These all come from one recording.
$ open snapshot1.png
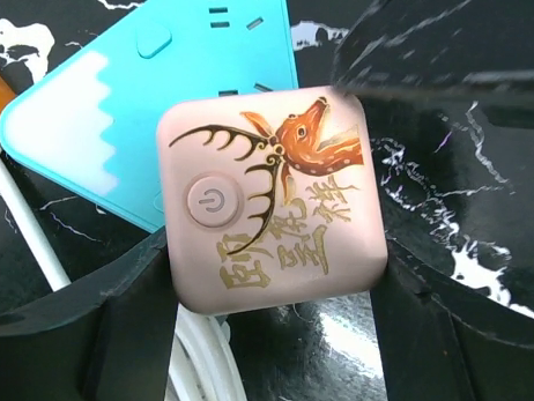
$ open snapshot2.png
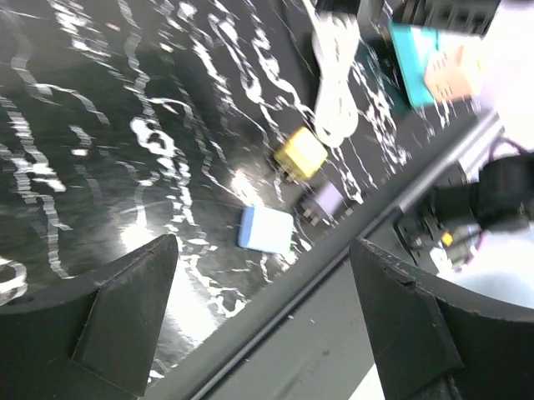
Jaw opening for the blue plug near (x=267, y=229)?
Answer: 5.1 centimetres.
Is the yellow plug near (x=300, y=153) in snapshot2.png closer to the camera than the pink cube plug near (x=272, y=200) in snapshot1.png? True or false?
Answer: False.
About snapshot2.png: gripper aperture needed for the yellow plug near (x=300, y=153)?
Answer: 5.6 centimetres.
